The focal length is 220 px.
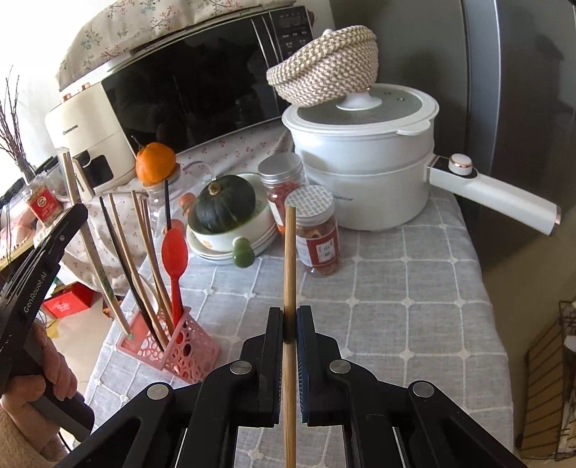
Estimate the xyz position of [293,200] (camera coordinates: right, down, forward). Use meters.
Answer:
(0.007, -0.050, 0.309)

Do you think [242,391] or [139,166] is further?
[139,166]

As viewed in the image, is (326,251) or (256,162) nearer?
(326,251)

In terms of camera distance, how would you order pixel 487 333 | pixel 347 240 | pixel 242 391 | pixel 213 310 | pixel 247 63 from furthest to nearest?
1. pixel 247 63
2. pixel 347 240
3. pixel 213 310
4. pixel 487 333
5. pixel 242 391

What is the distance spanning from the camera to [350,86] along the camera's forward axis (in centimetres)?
29.3

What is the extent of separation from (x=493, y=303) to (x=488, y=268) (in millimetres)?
114

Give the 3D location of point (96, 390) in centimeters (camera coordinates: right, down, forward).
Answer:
(-31.2, 24.1, 28.8)

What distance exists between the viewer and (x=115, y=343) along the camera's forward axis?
0.350 metres

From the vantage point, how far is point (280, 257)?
41.0 cm

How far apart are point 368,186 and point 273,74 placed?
0.212m

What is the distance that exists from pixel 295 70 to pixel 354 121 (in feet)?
0.343

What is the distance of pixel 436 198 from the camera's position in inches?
16.52

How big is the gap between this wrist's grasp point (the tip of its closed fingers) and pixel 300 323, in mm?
26

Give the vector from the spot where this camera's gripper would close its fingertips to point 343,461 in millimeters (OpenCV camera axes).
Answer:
(55, 186, 63)

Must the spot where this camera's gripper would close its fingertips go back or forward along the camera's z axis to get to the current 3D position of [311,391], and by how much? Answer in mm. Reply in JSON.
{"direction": "back", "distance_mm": 62}

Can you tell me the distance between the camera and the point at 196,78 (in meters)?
0.436

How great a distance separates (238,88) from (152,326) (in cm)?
47.8

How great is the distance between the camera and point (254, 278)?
0.391m

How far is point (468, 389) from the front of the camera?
0.204 metres

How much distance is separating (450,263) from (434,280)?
0.041 metres

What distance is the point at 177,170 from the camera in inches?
17.73

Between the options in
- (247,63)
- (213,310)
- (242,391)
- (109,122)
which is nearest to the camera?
(242,391)

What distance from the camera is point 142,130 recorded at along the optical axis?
0.468 metres

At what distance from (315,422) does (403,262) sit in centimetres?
32.7

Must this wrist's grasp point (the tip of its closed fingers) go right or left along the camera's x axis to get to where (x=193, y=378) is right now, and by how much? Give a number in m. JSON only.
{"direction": "left", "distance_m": 0.112}

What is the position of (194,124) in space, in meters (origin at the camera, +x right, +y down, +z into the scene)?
(-0.204, -0.256, 0.504)

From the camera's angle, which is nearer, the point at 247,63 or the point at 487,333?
the point at 487,333
